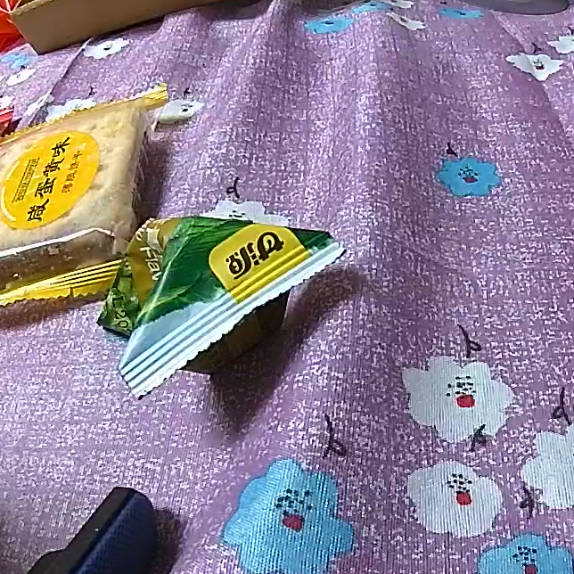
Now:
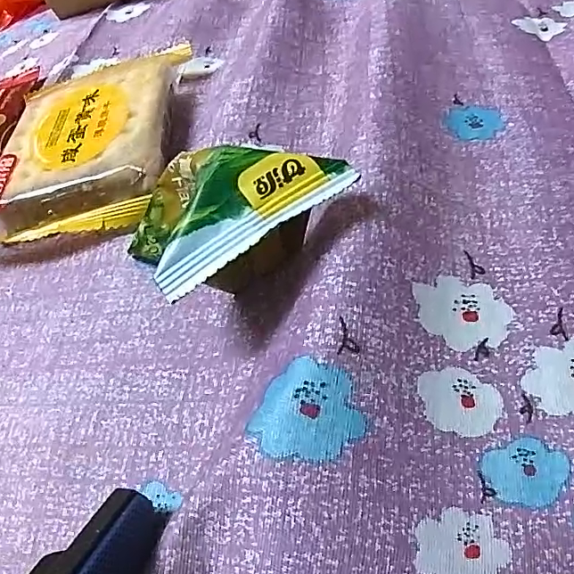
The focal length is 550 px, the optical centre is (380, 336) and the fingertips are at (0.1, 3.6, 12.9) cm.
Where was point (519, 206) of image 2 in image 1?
[517, 272]
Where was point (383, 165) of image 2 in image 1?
[373, 231]
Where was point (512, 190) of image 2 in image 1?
[509, 254]
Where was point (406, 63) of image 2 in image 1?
[397, 109]
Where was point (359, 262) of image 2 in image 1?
[346, 349]
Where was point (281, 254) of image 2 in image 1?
[259, 334]
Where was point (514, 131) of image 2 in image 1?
[511, 187]
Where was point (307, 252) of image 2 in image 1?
[287, 329]
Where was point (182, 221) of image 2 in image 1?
[149, 302]
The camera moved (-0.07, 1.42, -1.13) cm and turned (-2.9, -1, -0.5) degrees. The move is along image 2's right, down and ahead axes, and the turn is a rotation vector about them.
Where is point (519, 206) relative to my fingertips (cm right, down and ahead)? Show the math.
Match in image 1: (517, 272)
Lens distortion: too large to triangulate
Depth ≈ 16.3 cm
Right of the camera ≈ 4.3 cm
Down from the camera ≈ -4.0 cm
Offset = (right, down, depth) - fingertips = (4.3, -4.0, 16.3) - (0.1, 3.6, 12.9) = (4.2, -7.6, 3.4) cm
If I closed now, would that point be between the fingertips? no
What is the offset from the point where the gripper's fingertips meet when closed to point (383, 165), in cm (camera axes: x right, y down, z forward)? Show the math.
Match in image 1: (373, 231)
Lens distortion: too large to triangulate
Depth ≈ 15.6 cm
Right of the camera ≈ 0.1 cm
Down from the camera ≈ -5.0 cm
Offset = (right, down, depth) - fingertips = (0.1, -5.0, 15.6) - (0.1, 3.6, 12.9) = (0.0, -8.6, 2.7) cm
If I closed now, would that point be between the fingertips? no
